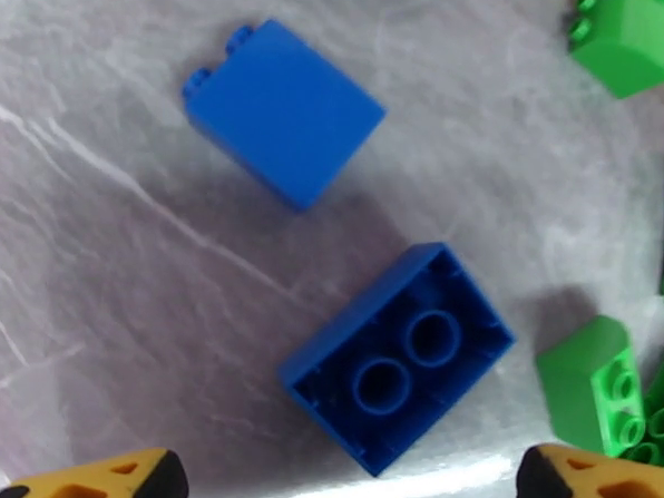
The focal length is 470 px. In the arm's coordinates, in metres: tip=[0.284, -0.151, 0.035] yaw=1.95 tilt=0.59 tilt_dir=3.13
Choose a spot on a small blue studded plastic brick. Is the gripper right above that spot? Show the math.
Small blue studded plastic brick: pixel (291, 118)
Going straight down, the gripper lands at: (357, 462)
Gap right in the image ≈ -0.014 m
Gap up in the image ≈ 0.078 m
Image right, in the arm's axes = (cos(yaw), sin(yaw)) = (cos(1.95), sin(1.95)) = (-0.370, 0.929)
Image up, in the arm's axes = (-sin(yaw), cos(yaw)) = (-0.929, -0.370)
Move = gap right × image right + gap up × image up = -0.014 × (-0.370, 0.929) + 0.078 × (-0.929, -0.370) = (-0.067, -0.042) m
New position = tip + move = (0.284, -0.151) + (-0.067, -0.042) = (0.217, -0.193) m
Distance to move = √((-0.067)² + (-0.042)²) = 0.079 m
Lined up (within 0.02 m)? 0.079 ≥ 0.02, so no
